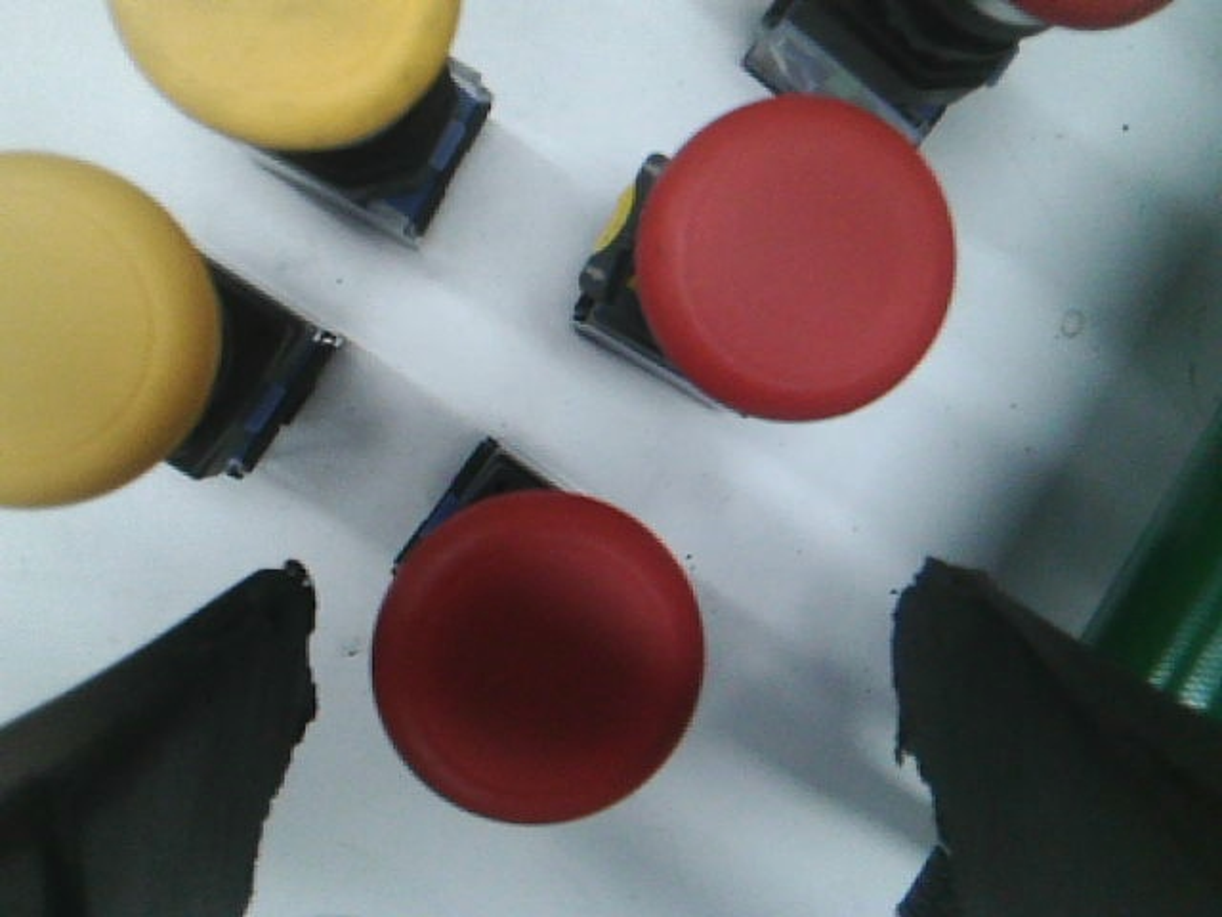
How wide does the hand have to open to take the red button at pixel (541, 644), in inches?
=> 1.5 in
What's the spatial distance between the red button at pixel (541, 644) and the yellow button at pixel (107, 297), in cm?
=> 5.9 cm
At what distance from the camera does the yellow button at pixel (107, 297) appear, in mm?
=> 99 mm
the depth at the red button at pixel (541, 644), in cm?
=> 10.6 cm
